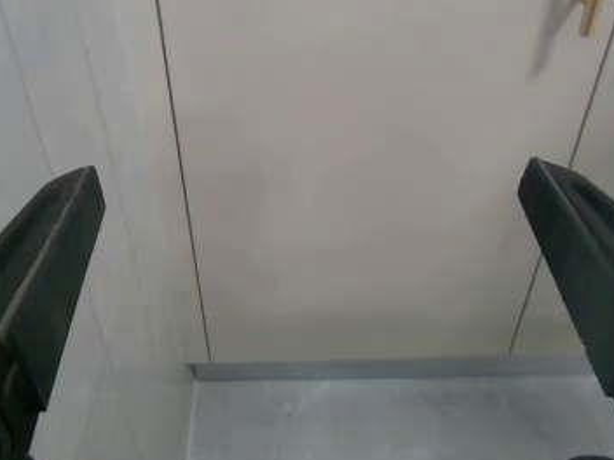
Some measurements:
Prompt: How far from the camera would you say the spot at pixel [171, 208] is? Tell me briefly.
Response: It's roughly 58.0 centimetres from the lens.

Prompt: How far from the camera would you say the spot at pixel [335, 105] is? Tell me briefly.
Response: It's roughly 51.7 centimetres from the lens.

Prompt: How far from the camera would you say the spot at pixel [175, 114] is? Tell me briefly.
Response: It's roughly 50.9 centimetres from the lens.

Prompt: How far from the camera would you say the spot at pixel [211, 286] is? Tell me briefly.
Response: It's roughly 66.6 centimetres from the lens.

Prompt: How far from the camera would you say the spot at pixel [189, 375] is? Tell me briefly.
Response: It's roughly 76.8 centimetres from the lens.

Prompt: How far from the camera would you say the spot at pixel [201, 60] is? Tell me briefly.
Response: It's roughly 47.4 centimetres from the lens.

